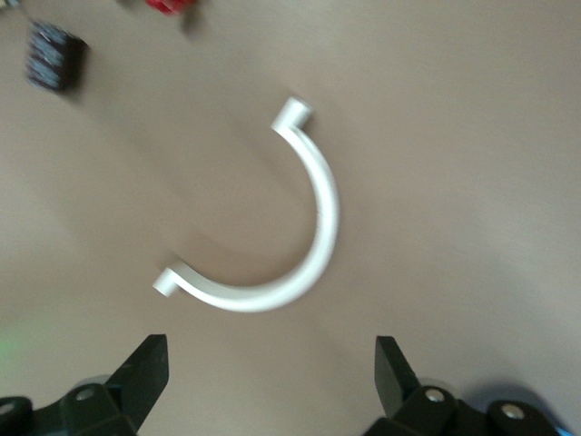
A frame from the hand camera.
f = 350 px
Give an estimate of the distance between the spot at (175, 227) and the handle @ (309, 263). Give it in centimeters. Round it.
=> Estimated: 13 centimeters.
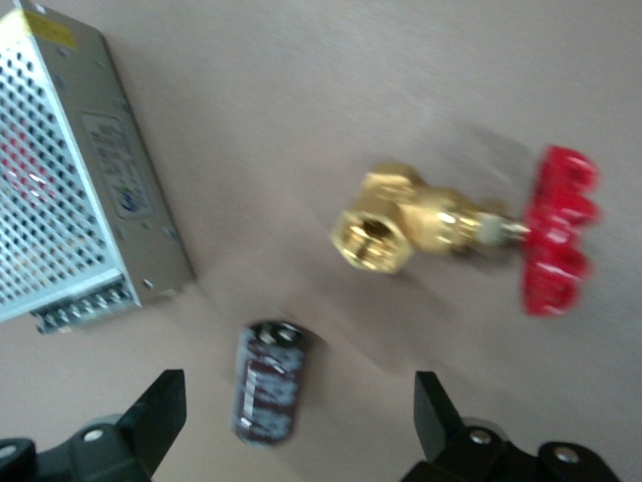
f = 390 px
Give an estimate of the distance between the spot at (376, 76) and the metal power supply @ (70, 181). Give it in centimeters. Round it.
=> Estimated: 13 centimeters.
